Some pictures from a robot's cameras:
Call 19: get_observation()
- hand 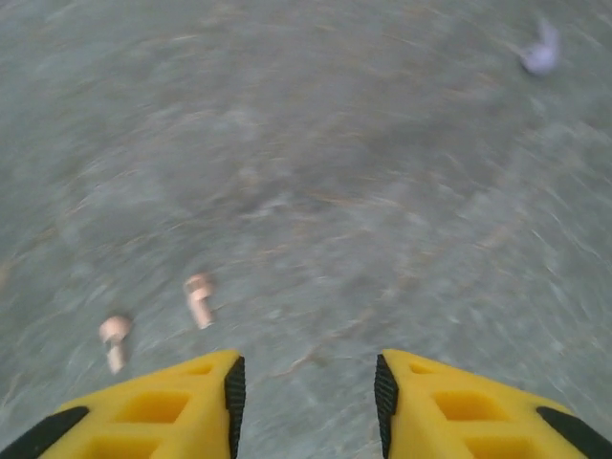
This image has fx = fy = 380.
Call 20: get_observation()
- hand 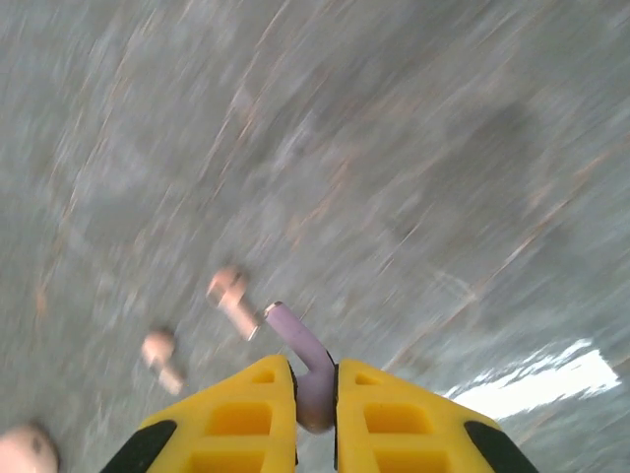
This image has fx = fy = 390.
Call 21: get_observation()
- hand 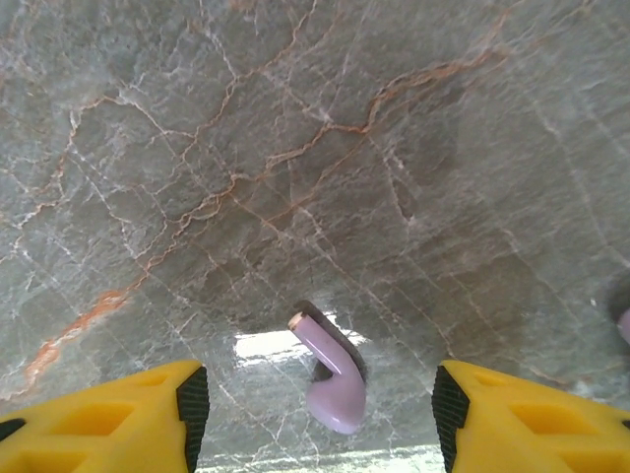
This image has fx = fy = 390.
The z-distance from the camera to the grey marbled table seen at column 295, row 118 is 0.09 m.
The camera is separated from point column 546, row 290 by 0.09 m.
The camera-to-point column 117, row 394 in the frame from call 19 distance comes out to 0.07 m.
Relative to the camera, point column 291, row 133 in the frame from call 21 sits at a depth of 0.09 m.
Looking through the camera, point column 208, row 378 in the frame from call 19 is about 0.07 m away.
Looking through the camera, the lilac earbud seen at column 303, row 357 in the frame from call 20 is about 0.09 m away.
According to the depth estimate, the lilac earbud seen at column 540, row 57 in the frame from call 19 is 0.24 m from the camera.
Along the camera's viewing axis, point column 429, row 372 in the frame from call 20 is 0.15 m out.
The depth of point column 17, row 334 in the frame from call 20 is 0.26 m.
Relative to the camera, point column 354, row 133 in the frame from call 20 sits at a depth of 0.14 m.
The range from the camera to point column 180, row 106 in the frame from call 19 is 0.27 m.
